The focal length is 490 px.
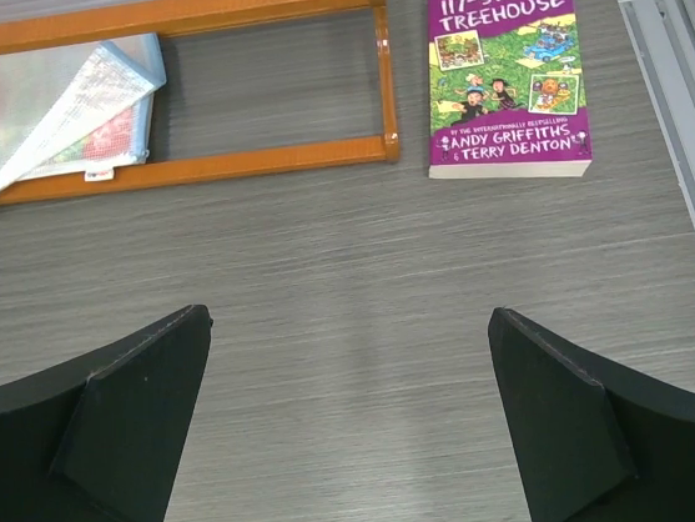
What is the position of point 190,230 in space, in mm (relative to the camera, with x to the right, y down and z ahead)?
(-142, -28, 443)

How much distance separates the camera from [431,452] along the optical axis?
0.362 m

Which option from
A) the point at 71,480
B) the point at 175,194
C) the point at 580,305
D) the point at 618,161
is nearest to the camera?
the point at 71,480

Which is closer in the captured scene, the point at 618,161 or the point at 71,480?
the point at 71,480

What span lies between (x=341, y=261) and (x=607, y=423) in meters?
0.340

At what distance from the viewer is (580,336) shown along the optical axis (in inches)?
14.61

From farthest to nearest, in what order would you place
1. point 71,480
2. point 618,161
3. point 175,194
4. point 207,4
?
1. point 175,194
2. point 618,161
3. point 207,4
4. point 71,480

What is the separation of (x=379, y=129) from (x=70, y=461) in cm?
40.2

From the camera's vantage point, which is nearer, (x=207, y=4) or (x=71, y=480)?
(x=71, y=480)

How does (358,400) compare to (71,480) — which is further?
(358,400)

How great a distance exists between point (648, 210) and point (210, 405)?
390mm

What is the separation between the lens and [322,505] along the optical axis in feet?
1.188

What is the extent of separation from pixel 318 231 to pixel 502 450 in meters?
0.226

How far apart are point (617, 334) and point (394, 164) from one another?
0.743 ft

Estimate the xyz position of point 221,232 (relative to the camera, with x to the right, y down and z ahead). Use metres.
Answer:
(-0.112, -0.025, 0.438)

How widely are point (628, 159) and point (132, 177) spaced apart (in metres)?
0.432

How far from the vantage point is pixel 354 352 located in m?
0.391

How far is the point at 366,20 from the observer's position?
18.98 inches

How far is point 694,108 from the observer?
424mm

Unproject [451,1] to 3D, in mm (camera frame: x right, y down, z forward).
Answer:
(96, -240, 447)

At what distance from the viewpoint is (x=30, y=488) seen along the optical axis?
7.1 centimetres

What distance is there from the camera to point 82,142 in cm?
44.1

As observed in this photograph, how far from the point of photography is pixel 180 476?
1.252 ft
